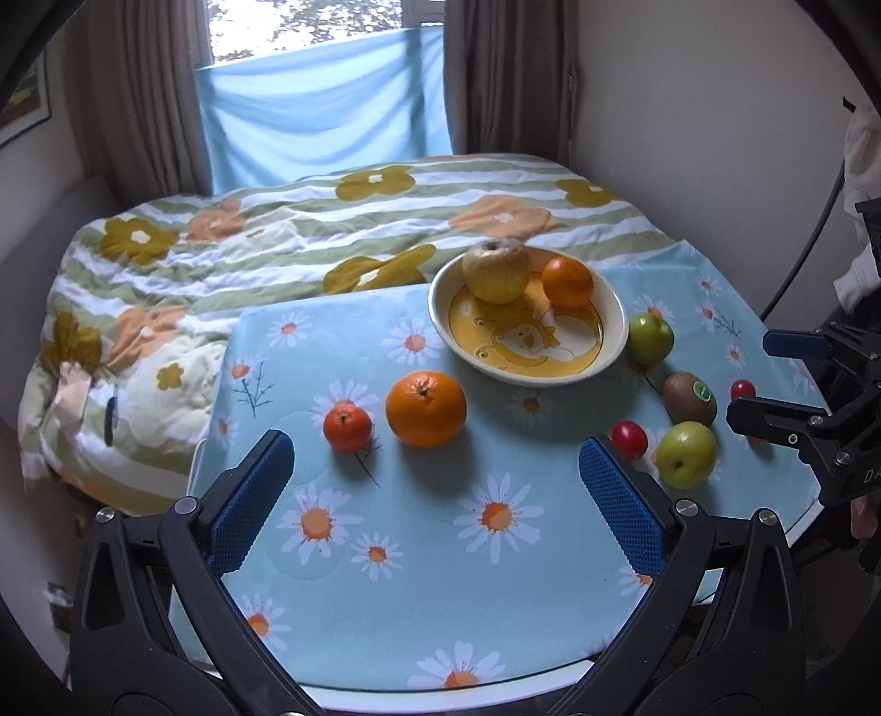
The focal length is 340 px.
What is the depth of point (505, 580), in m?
0.182
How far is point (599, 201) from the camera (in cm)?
90.5
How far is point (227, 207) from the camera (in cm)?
97.6
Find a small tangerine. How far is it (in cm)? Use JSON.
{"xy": [347, 427], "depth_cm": 24.0}
